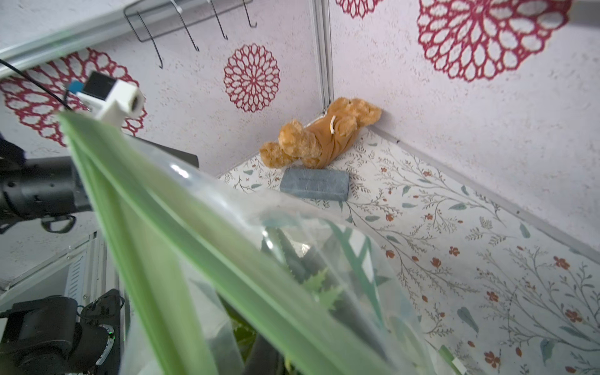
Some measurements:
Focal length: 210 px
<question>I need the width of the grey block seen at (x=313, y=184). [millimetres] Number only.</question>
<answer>69</answer>
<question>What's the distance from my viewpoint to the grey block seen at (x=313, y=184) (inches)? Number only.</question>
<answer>19.5</answer>
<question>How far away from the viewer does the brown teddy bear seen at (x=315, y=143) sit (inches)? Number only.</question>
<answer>18.4</answer>
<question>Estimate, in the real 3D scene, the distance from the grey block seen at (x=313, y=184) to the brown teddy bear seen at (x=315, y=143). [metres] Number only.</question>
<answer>0.088</answer>
